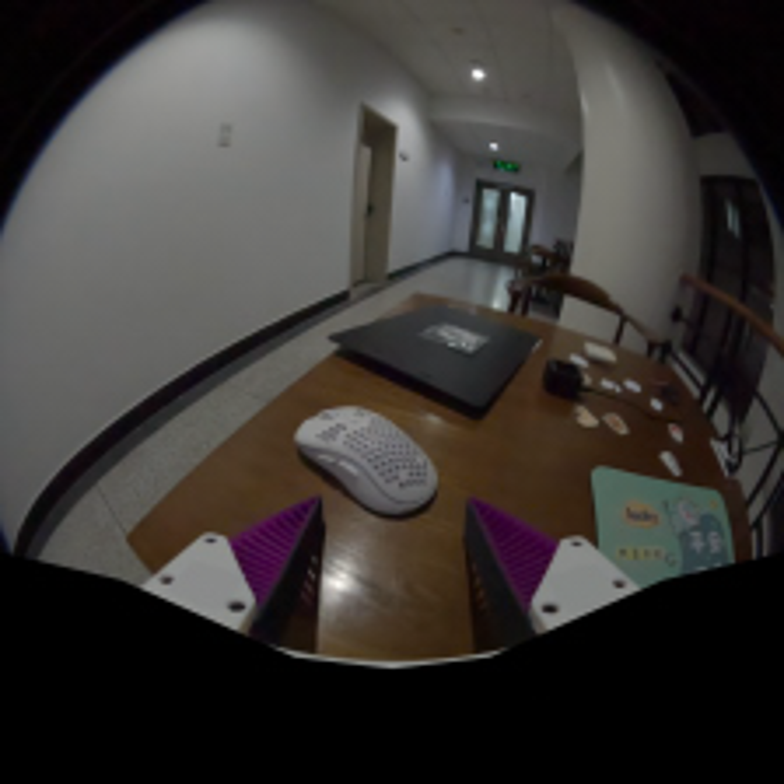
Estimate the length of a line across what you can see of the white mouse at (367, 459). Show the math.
Physical size ≈ 5.7 cm
Edges: (345, 484), (396, 427)
Apparent size = √((396 - 345)² + (484 - 427)²) = 76 px
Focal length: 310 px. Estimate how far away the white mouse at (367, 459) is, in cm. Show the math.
Depth = focal length · physical size / apparent size = 310 · 5.7 / 76 = 23.2 cm
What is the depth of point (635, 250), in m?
1.002
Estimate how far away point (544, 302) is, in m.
4.079
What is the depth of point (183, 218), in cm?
110.3
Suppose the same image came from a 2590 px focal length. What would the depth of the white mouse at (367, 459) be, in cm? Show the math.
Depth = focal length · physical size / apparent size = 2590 · 5.7 / 76 = 194.2 cm
